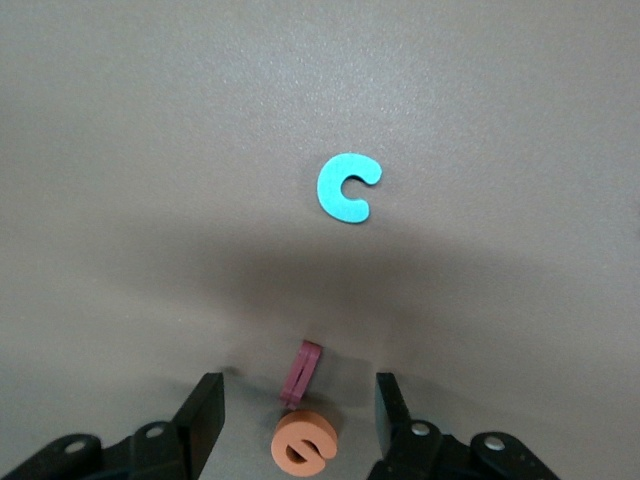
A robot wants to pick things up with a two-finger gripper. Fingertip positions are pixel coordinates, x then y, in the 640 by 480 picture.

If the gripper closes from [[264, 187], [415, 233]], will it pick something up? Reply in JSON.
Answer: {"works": true}

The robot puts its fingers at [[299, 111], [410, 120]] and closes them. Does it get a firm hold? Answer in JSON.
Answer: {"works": false, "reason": "misses"}

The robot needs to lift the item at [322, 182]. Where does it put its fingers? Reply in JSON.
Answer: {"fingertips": [[264, 143], [430, 230]]}

